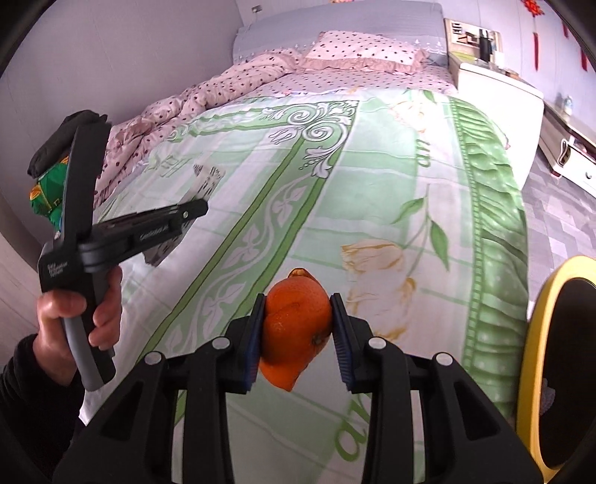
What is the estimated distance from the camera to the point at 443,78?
780 millimetres

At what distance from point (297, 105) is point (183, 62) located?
6.079 feet

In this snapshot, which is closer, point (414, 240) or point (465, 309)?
point (465, 309)

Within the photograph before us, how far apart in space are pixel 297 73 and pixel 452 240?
1.55 meters

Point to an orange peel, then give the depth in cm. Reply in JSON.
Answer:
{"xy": [295, 328], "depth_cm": 9.5}

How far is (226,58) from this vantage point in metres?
1.73

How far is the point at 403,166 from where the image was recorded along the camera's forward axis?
300mm

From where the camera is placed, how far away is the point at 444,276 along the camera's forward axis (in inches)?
7.36

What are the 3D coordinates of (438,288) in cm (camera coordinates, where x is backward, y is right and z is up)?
(-18.2, 13.1, -4.4)

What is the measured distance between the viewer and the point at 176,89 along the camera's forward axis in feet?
4.79

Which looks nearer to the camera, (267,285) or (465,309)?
(465,309)

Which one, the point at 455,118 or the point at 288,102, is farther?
the point at 288,102

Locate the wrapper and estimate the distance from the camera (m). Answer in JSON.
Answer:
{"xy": [207, 182], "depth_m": 0.233}

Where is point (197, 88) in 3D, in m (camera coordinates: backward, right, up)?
(-1.386, -0.803, 1.222)

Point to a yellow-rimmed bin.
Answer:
[532, 357]

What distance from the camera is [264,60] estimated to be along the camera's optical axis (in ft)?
4.09

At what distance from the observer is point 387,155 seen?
1.063 feet

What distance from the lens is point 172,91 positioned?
143.7 cm

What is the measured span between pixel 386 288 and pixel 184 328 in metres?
0.22
